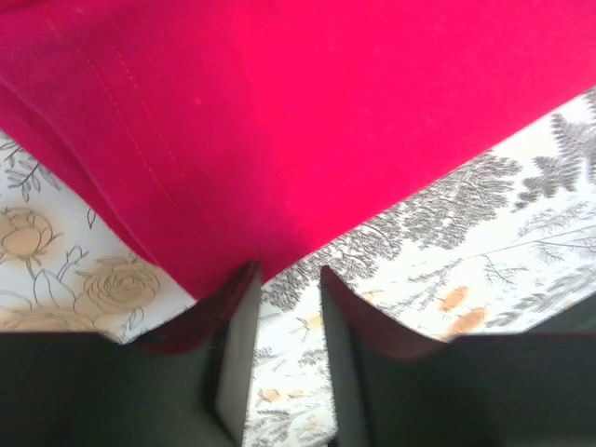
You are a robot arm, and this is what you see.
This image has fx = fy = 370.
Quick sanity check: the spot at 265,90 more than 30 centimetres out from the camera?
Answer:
no
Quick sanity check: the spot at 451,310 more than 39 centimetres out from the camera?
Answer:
no
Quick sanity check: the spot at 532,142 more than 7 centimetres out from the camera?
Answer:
yes
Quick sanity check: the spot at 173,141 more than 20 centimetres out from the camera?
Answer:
no
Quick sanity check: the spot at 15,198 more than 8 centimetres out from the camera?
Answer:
yes
